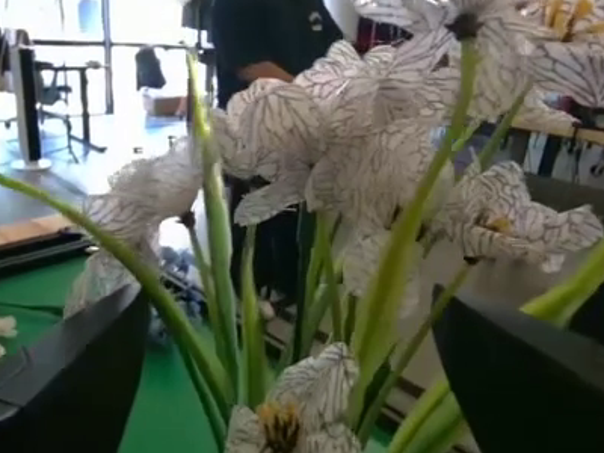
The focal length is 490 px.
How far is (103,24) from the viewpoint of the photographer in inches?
179.16

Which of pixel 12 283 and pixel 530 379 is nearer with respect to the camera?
pixel 530 379

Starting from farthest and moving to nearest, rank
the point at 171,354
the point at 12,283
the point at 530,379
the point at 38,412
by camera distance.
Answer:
the point at 12,283 > the point at 171,354 > the point at 530,379 > the point at 38,412

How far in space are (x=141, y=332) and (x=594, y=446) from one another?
7.6 cm

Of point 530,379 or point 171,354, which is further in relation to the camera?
point 171,354

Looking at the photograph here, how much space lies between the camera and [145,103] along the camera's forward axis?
4.937 meters

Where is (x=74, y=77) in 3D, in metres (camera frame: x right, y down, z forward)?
(-2.091, -1.369, 4.300)

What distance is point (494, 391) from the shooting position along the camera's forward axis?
0.088 metres

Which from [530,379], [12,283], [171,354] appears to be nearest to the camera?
[530,379]

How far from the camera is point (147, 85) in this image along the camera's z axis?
4.906m

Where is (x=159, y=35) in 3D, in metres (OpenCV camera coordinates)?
(-1.479, -1.976, 4.919)

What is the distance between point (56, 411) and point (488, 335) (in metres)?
0.070

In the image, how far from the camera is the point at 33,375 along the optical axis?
6.1 cm

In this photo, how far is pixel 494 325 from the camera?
8.6cm

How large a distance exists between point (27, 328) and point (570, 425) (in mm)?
581

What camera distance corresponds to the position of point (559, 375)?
0.072 metres

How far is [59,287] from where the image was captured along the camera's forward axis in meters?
0.613

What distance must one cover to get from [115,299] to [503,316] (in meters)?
0.070

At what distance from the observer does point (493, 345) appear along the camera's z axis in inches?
3.43

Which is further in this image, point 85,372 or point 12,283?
point 12,283

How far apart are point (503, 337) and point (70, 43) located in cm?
504.8

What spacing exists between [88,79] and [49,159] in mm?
1243

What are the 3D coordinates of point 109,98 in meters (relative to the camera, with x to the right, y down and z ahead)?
(-1.917, -1.270, 4.692)
